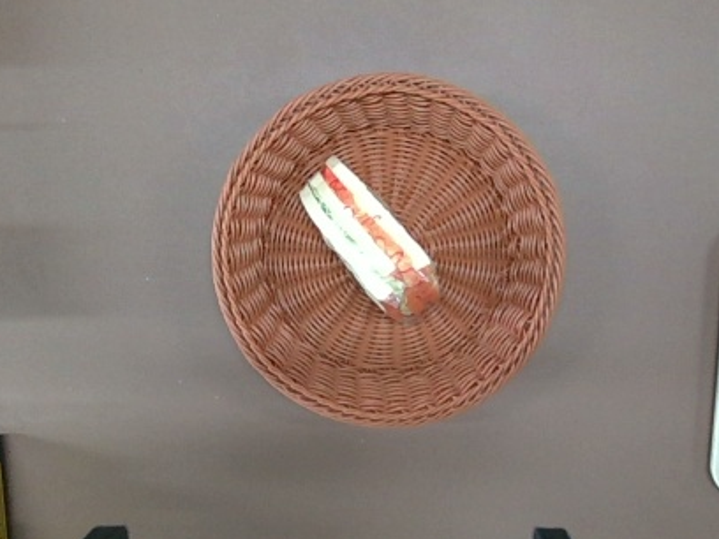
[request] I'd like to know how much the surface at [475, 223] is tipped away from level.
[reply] roughly 3°
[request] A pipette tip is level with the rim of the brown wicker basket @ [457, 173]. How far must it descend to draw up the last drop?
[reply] roughly 45 mm
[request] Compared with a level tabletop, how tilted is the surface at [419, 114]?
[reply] roughly 58°
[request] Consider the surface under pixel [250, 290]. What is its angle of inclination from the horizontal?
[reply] roughly 58°
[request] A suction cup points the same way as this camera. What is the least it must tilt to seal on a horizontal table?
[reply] roughly 5°
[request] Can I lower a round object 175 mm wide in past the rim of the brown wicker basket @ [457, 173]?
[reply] yes
